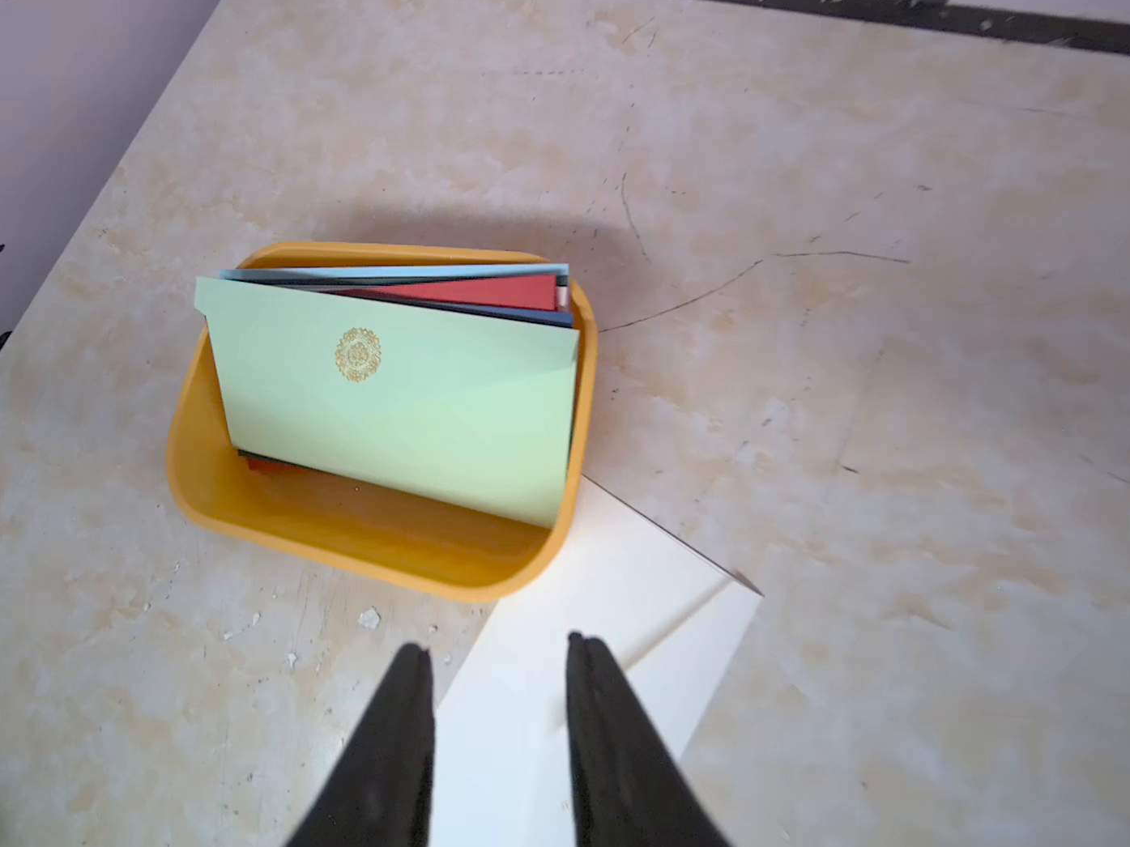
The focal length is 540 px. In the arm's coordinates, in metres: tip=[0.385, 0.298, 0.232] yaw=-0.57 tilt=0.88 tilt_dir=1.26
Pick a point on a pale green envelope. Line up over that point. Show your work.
Pale green envelope: pixel (449, 421)
Spot straight below the gripper: (621, 619)
Error right in the image ~ -0.075 m
Error up in the image ~ 0.089 m
Image right, in the arm's axes = (cos(yaw), sin(yaw)) = (cos(-0.57), sin(-0.57)) = (0.842, -0.540)
Image up, in the arm's axes = (-sin(yaw), cos(yaw)) = (0.540, 0.842)
Move = error right * image right + error up * image up = -0.075 * (0.842, -0.540) + 0.089 * (0.540, 0.842) = (-0.015, 0.115) m
New position = tip + move = (0.385, 0.298) + (-0.015, 0.115) = (0.370, 0.413) m
Distance to move = sqrt((-0.015)**2 + 0.115**2) = 0.116 m
Lined up before the move (within 0.02 m)? 0.116 >= 0.02, so no
